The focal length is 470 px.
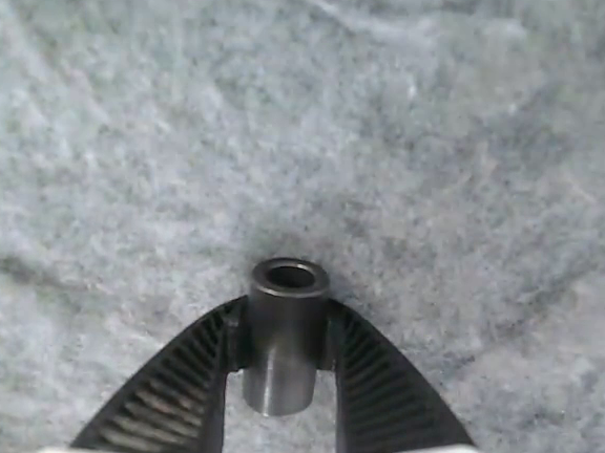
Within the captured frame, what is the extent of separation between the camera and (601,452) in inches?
5.25

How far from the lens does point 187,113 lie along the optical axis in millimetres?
102

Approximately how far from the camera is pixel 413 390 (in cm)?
9.1

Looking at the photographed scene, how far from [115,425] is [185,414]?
12mm

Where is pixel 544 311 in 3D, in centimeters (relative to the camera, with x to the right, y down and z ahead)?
(6.0, 2.1, 11.7)

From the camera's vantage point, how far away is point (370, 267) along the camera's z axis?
11.4cm

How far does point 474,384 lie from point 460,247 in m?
0.041

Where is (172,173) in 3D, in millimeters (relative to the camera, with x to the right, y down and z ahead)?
(-29, -12, 107)

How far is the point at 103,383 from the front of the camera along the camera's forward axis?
0.419 ft

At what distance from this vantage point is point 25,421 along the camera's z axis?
133 mm

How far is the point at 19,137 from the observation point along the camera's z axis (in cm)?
10.4

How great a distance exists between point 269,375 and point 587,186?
8.4 cm

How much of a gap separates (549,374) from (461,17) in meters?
0.093

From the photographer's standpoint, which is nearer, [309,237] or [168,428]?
[168,428]

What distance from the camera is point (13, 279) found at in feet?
0.382

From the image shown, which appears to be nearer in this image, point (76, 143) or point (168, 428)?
point (168, 428)

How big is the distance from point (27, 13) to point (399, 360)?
0.336 ft

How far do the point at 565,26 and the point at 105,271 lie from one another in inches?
4.49

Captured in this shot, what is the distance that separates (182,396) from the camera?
3.49 inches

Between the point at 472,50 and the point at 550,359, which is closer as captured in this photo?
the point at 472,50

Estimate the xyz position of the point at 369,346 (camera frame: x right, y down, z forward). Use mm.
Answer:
(15, 26, 103)
